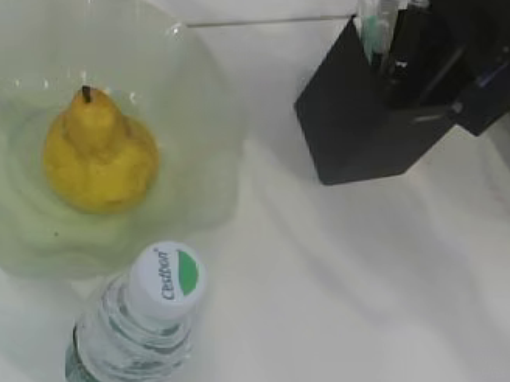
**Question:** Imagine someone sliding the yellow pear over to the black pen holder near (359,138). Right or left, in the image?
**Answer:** right

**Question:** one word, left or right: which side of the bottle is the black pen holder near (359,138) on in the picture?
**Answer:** right

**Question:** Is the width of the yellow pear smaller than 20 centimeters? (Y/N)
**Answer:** Y

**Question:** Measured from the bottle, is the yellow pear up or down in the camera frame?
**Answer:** up

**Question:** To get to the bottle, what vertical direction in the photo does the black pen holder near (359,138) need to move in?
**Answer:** down

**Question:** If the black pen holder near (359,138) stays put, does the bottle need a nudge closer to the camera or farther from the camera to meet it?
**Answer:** farther

